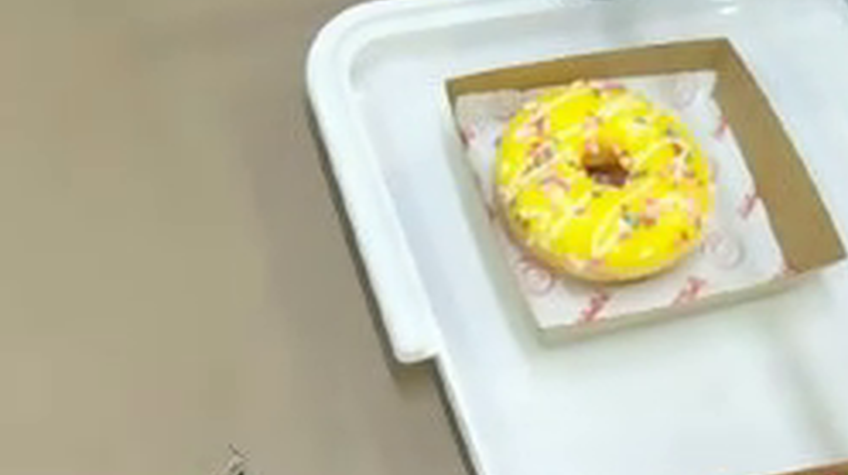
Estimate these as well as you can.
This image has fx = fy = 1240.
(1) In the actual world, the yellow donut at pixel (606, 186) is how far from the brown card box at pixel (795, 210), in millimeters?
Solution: approximately 86 millimeters
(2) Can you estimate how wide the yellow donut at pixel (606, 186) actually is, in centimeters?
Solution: approximately 9.1 centimeters
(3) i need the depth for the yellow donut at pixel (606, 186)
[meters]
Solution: approximately 0.513 meters
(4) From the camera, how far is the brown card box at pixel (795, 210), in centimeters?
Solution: approximately 53.3 centimeters
